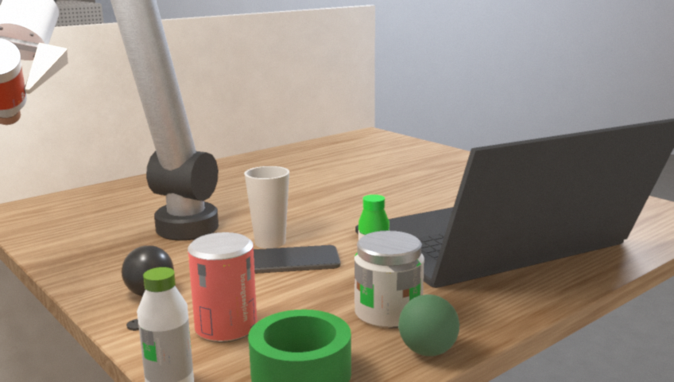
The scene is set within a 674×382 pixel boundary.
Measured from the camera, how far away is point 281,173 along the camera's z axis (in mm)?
1094

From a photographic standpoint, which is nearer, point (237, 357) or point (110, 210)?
point (237, 357)

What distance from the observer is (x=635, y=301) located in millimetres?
2648

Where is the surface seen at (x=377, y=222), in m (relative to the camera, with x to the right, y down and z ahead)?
(0.055, 0.042, 0.951)

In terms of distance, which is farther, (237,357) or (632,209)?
(632,209)

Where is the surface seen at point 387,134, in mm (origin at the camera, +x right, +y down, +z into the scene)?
(126, -142, 1771)

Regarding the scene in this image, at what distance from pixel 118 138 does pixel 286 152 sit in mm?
378

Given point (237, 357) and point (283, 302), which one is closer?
point (237, 357)

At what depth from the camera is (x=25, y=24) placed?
813 millimetres

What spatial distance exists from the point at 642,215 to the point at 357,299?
60.4 centimetres

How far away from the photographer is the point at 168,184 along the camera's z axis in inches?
43.40

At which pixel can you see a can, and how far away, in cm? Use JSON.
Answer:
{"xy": [222, 286], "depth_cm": 79.4}

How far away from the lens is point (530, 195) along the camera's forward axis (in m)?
0.907

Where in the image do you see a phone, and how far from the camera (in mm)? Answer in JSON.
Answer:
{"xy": [296, 259], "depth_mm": 1024}

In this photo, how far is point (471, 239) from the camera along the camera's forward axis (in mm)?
913

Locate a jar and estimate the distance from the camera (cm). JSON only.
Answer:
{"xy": [386, 276], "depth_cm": 81.8}

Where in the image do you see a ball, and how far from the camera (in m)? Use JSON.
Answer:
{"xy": [141, 264], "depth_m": 0.900}

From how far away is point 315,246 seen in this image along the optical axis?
106.8 cm

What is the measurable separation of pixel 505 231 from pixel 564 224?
0.107m

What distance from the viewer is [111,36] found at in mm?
1361

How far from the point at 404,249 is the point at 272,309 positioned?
0.192 m
